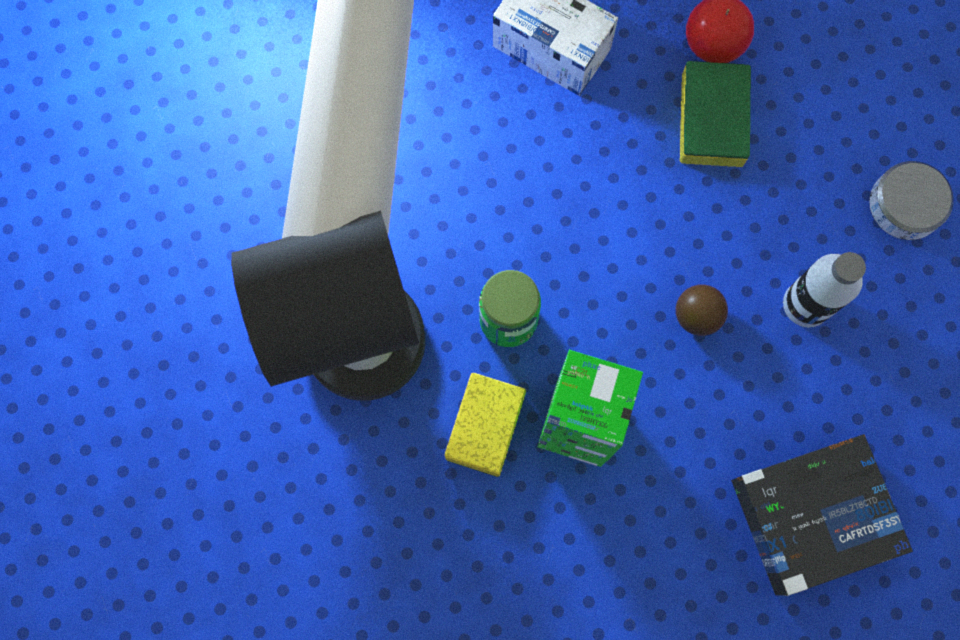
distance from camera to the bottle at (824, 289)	1.1 m
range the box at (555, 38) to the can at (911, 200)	0.4 m
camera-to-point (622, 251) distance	1.3 m
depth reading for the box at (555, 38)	1.2 m
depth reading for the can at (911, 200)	1.2 m
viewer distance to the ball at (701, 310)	1.2 m
